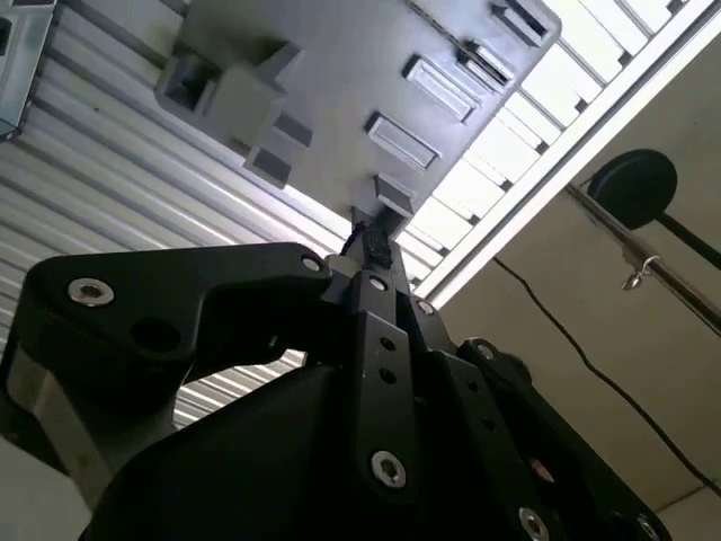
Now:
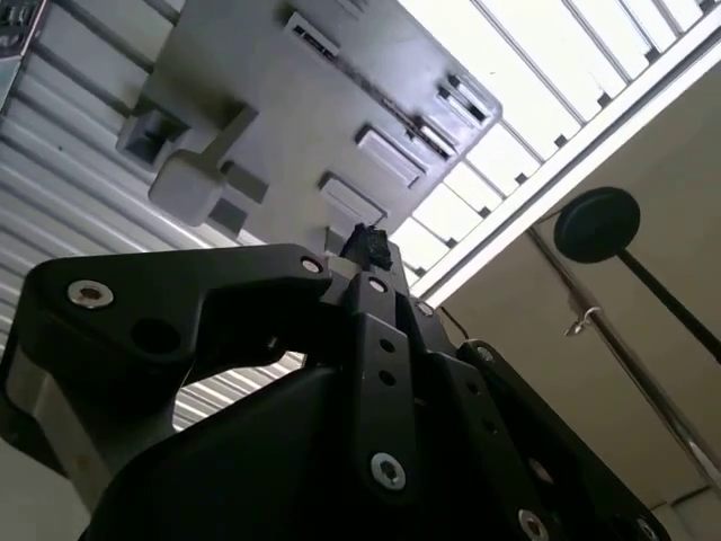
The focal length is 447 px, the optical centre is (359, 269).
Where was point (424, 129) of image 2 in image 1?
[477, 53]
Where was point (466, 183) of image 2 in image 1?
[522, 115]
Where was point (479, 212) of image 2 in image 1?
[535, 148]
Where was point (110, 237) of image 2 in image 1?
[154, 204]
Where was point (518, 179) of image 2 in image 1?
[578, 107]
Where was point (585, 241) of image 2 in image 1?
[620, 208]
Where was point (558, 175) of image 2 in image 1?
[619, 101]
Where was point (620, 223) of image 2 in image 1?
[657, 186]
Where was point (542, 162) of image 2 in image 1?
[604, 86]
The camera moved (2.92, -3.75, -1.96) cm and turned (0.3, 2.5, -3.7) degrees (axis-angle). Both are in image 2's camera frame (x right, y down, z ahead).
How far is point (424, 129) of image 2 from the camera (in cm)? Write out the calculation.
Same point in image 1: (477, 53)
Lens distortion: small
Corrected for the turn = (477, 53) rotated by (-0.3, -2.5, 3.7) degrees = (469, 66)
Disparity in y = 66 - 129 = -63 px
Pixels from centre = 66 - 269 = -203 px
Depth = (focal length × move down - pixels from centre × move ahead) / disparity = (447 × (-3.75) - (-203) × (-1.96)) / (-63) = (-1676.25 - 397.88) / (-63) = -2074.13 / (-63) = 32.9 cm
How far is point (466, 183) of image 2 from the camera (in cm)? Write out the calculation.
Same point in image 1: (522, 115)
Lens distortion: small
Corrected for the turn = (522, 115) rotated by (-0.3, -2.5, 3.7) degrees = (509, 130)
Disparity in y = 130 - 183 = -53 px
Pixels from centre = 130 - 269 = -139 px
Depth = (focal length × move down - pixels from centre × move ahead) / disparity = (447 × (-3.75) - (-139) × (-1.96)) / (-53) = (-1676.25 - 272.44) / (-53) = -1948.69 / (-53) = 36.8 cm
